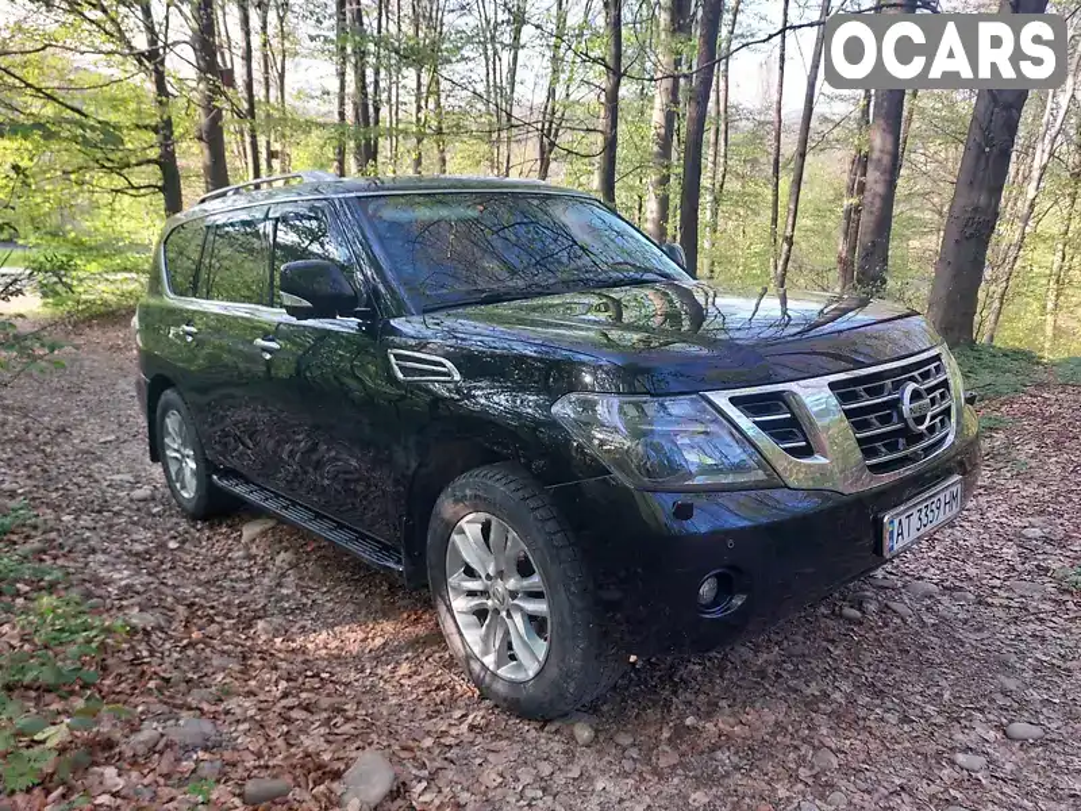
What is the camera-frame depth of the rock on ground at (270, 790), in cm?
225.4
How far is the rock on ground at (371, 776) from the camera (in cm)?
233.2
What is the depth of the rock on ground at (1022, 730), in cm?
257.0
